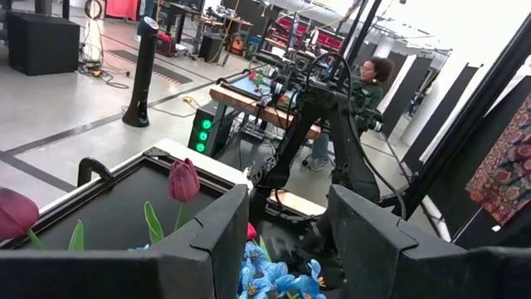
Someone meant to say 'the left one' of the green stem at [31, 233] and the green leaf at [153, 224], as the camera sees them, but said 'the right one' by mistake. Which did they intend, the green stem at [31, 233] or the green leaf at [153, 224]?
A) the green leaf B) the green stem
=> B) the green stem
Which side of the green stem at [31, 233], right or left in the camera view, faces away from the green leaf at [153, 224]?
A) right B) left
=> B) left
